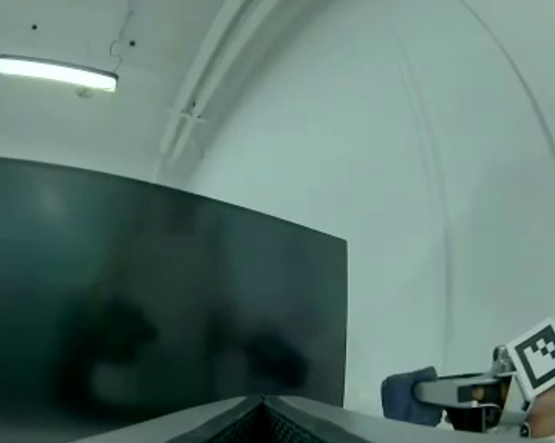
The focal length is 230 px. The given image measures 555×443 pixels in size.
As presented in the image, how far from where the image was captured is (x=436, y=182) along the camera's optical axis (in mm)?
568

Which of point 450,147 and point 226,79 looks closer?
point 450,147

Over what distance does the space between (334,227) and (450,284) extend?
430 mm

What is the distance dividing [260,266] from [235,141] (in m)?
1.881

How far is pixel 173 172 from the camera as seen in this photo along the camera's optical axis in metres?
3.259

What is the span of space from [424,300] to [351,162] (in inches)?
21.05

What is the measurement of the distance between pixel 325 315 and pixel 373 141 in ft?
2.196

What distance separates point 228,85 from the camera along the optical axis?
2.428m

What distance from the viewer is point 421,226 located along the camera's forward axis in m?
0.568

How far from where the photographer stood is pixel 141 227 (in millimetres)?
214

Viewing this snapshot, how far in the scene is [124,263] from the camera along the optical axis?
7.64 inches

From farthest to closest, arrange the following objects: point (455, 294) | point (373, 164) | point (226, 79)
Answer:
point (226, 79) > point (373, 164) > point (455, 294)

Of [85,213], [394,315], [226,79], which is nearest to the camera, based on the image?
[85,213]

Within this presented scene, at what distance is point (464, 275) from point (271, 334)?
0.461 m

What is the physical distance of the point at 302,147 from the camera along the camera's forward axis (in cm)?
115.7

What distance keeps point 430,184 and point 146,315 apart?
0.686 meters

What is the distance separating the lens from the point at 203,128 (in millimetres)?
2810

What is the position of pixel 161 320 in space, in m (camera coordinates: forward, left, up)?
(0.198, 0.115, -0.093)

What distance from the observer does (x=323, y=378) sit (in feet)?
0.991

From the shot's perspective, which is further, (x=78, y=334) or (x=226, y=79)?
(x=226, y=79)

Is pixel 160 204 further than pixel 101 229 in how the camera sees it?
Yes

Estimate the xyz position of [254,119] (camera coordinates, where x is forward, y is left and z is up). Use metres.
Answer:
(1.775, 0.164, 0.775)

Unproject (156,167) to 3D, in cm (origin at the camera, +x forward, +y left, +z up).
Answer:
(281.6, 149.8, 74.4)
